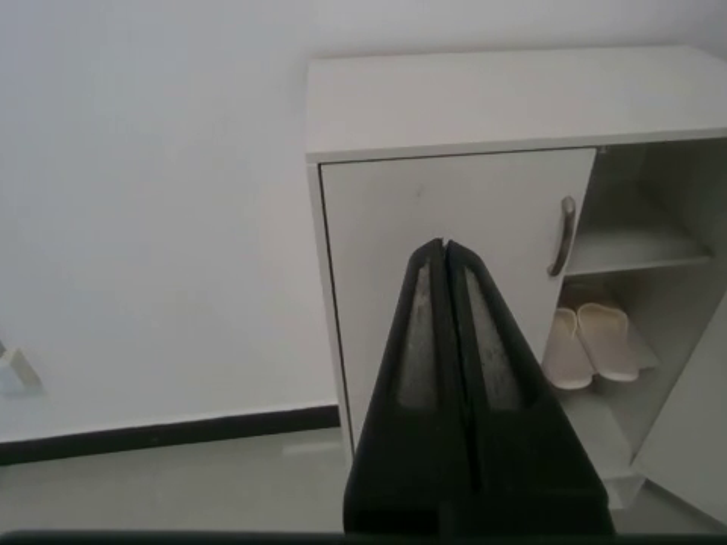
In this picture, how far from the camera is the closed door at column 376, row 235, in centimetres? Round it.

Roughly 47 cm from the viewpoint.

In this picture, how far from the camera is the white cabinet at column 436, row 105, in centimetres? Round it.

Roughly 49 cm from the viewpoint.

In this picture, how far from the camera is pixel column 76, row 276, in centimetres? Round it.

Roughly 79 cm from the viewpoint.

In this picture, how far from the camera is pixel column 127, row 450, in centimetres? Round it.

Roughly 104 cm from the viewpoint.

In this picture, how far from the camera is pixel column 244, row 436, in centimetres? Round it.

Roughly 105 cm from the viewpoint.

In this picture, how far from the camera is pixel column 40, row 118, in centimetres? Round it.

Roughly 64 cm from the viewpoint.

